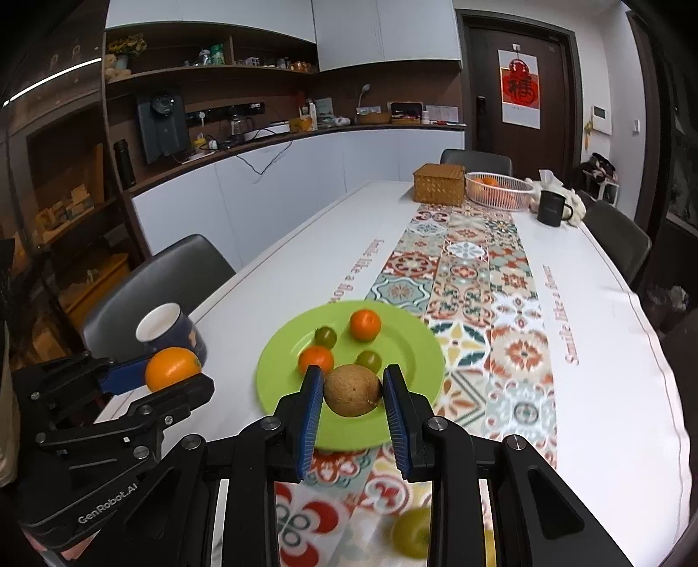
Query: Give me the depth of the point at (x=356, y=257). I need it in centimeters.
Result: ~54.3 centimeters
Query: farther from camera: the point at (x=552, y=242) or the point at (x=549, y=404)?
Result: the point at (x=552, y=242)
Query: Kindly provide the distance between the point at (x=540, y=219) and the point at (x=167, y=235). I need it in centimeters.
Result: ~125.1 centimeters
